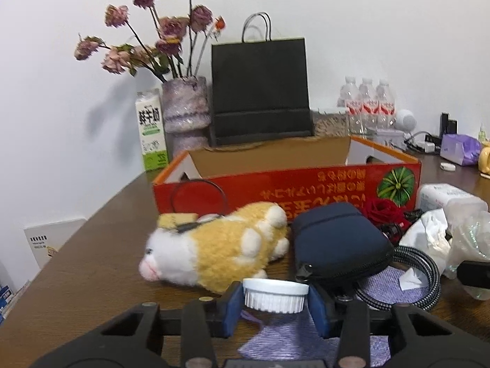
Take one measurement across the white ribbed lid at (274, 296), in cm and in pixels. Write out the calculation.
True size ≈ 2.0 cm
Edges: (273, 313), (276, 279)
Size in the image = √((276 - 273)² + (313 - 279)²) = 34 px
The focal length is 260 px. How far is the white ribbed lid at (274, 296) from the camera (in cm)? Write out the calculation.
Distance = focal length · true size / size in the image = 260 · 2.0 / 34 = 15.3 cm
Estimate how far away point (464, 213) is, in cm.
24.7
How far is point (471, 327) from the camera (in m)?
0.146
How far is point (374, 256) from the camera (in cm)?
16.6
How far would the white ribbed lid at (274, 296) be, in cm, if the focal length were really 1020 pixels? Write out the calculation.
Distance = focal length · true size / size in the image = 1020 · 2.0 / 34 = 60.0 cm
